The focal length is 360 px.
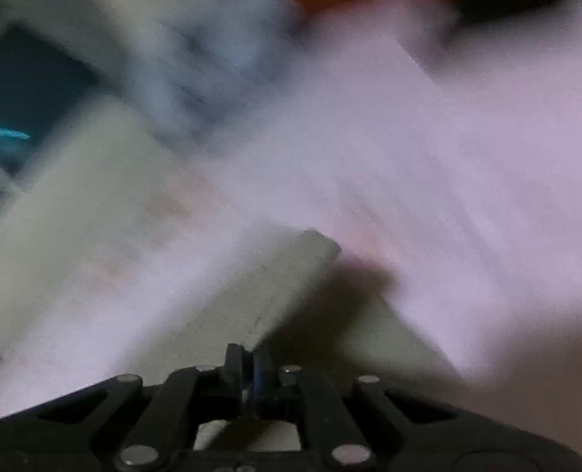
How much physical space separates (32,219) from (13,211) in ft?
0.384

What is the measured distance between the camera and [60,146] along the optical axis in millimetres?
1499

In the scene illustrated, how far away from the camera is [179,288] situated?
409mm

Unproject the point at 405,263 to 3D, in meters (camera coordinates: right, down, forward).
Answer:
(0.073, 0.016, 0.222)

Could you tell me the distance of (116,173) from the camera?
1.642m

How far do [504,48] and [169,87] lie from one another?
682mm

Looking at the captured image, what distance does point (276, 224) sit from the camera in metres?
0.365

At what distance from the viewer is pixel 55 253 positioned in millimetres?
1538

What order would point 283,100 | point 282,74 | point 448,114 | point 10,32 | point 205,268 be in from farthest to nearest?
1. point 10,32
2. point 282,74
3. point 283,100
4. point 205,268
5. point 448,114

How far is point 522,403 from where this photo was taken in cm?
12.1

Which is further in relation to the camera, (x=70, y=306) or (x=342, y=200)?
(x=70, y=306)

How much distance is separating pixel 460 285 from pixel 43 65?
6.686 ft

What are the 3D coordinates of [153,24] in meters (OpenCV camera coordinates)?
(-0.676, -1.138, 1.571)

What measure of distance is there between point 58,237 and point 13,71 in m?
0.954

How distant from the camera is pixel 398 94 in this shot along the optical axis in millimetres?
407

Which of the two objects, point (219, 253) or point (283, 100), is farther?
point (283, 100)

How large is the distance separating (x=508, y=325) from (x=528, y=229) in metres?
0.062

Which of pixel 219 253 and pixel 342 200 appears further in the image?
pixel 219 253

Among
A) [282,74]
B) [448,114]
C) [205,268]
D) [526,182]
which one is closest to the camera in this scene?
[526,182]

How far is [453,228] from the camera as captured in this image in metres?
0.216

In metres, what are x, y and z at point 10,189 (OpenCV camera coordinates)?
(-1.406, -0.278, 1.421)

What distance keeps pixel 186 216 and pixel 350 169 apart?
33.6 centimetres

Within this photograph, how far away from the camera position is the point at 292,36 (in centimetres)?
91.5
